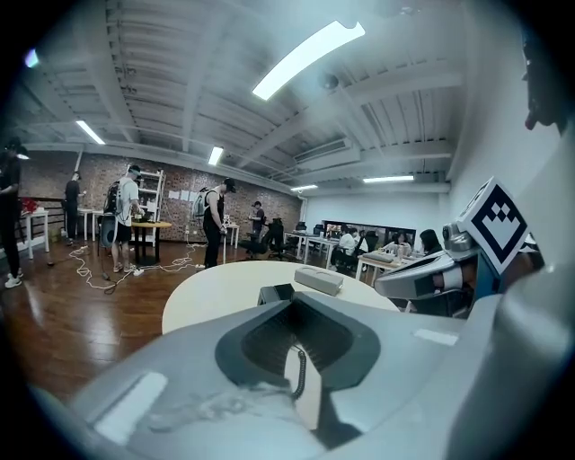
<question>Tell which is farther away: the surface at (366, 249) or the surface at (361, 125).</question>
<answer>surface at (366, 249)</answer>
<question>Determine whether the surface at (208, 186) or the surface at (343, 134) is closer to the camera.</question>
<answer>surface at (343, 134)</answer>
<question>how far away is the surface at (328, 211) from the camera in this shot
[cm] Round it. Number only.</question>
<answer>548</answer>
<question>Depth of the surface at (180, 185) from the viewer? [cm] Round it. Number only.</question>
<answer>338</answer>
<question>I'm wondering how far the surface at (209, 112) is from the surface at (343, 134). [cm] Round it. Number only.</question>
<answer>268</answer>
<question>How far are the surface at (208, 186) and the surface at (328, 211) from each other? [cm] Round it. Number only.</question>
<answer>458</answer>
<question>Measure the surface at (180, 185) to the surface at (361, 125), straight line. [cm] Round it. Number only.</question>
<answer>488</answer>
